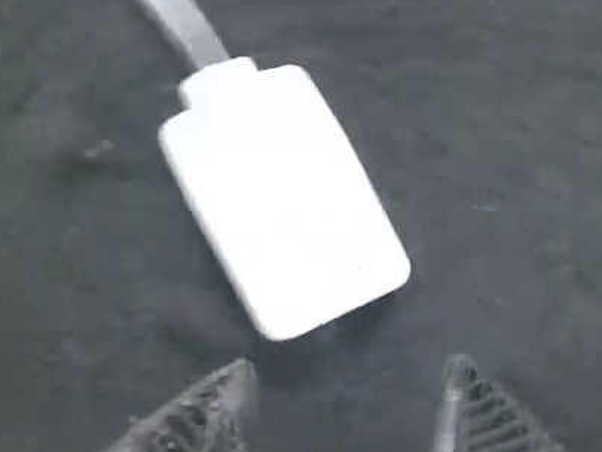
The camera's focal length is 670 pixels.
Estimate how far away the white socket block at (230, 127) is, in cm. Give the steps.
True span ≈ 3.5 cm
Edge pixels: (166, 160), (315, 85)
Apparent span = √((315 − 166)² + (160 − 85)²) = 167 px
Distance = focal length × true span ÷ apparent span = 670 × 3.5 ÷ 167 = 14.0 cm
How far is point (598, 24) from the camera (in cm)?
14.8
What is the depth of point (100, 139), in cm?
14.5
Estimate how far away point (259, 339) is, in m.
0.149
